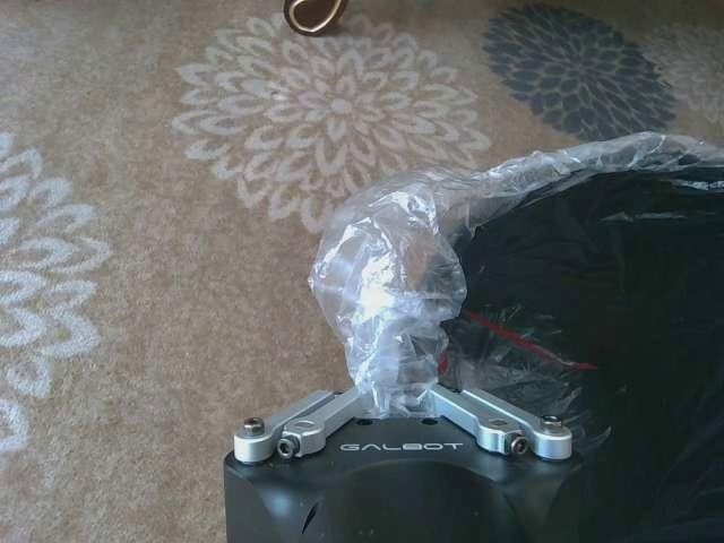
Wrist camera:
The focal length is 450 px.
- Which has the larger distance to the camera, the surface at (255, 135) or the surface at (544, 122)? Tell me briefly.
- I'd go with the surface at (544, 122).
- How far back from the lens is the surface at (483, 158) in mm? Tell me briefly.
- Around 656 mm.
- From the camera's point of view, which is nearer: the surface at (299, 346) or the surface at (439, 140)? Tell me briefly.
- The surface at (299, 346) is the nearer one.
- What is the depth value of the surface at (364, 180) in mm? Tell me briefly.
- 592 mm from the camera.
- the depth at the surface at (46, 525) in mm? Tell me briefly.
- It's 363 mm away.
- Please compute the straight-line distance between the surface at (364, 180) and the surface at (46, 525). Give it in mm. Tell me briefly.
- Approximately 480 mm.
